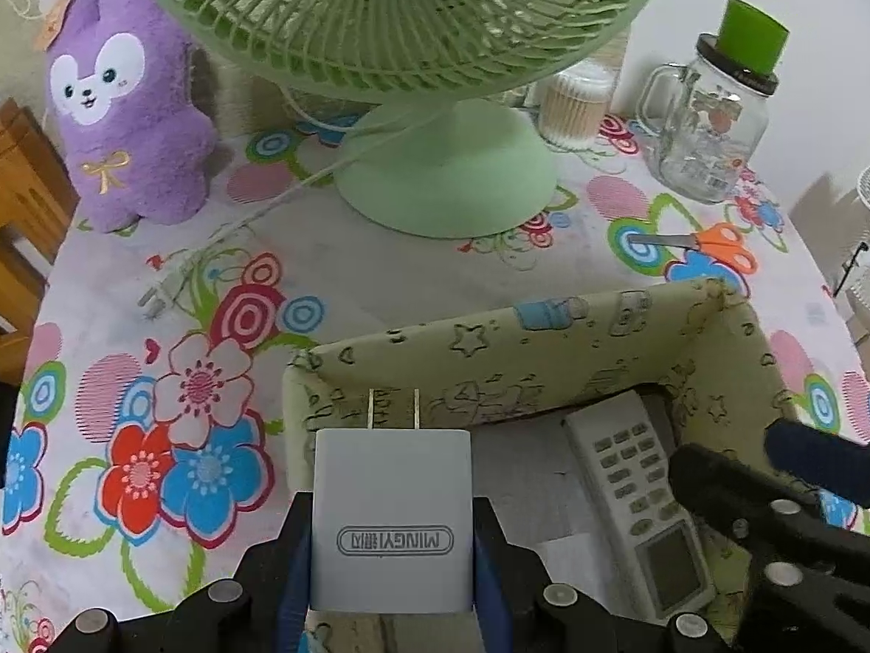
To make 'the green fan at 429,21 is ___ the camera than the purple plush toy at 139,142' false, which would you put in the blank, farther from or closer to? farther from
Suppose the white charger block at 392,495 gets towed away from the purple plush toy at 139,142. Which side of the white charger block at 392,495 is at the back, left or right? left
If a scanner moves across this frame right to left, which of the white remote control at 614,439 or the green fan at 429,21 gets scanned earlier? the white remote control
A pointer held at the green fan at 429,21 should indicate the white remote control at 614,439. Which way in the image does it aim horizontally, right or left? right
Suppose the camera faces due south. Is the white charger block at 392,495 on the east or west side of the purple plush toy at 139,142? west
